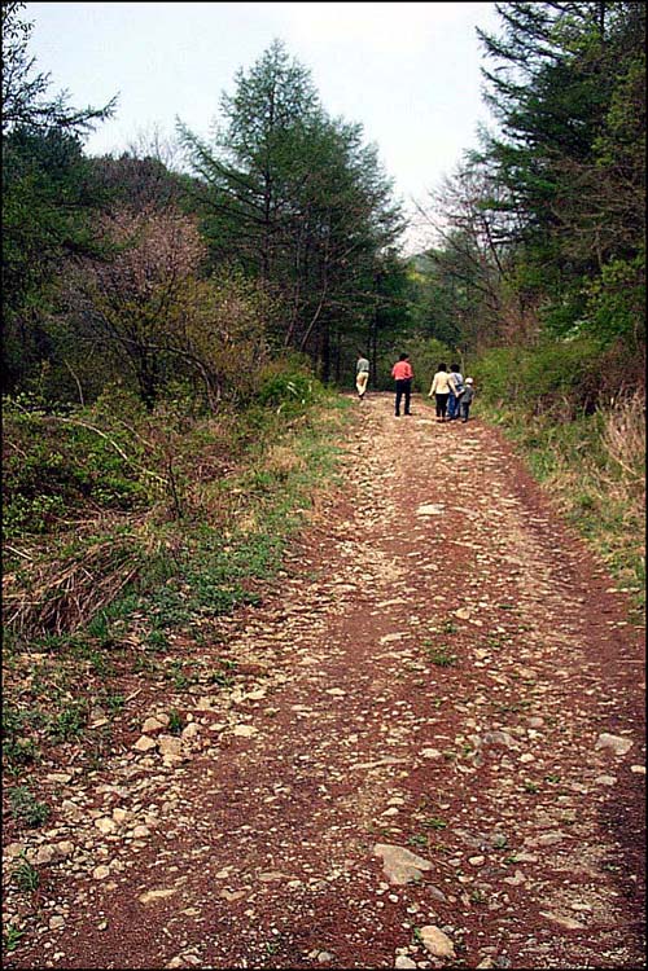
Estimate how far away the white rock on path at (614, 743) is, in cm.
482.4
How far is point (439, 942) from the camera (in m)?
3.277
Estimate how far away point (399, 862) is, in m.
3.777
